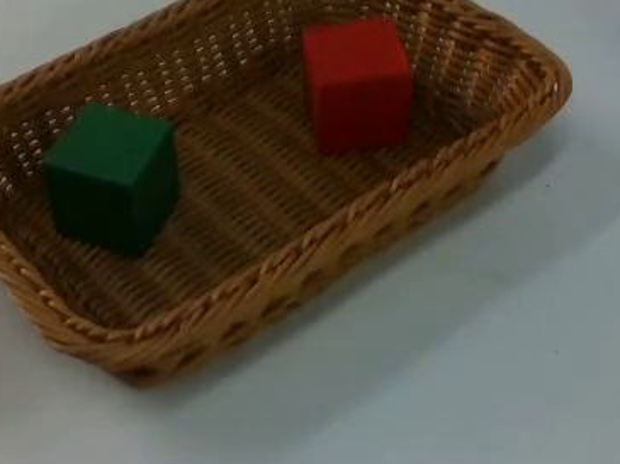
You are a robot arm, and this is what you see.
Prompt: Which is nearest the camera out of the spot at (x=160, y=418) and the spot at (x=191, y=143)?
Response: the spot at (x=160, y=418)

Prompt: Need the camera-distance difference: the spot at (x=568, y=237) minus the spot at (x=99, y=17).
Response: roughly -14.1 cm

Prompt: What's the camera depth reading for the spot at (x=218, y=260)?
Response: roughly 51.4 cm

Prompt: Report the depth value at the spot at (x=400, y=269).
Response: roughly 52.0 cm

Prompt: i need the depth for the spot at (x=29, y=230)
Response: roughly 52.9 cm

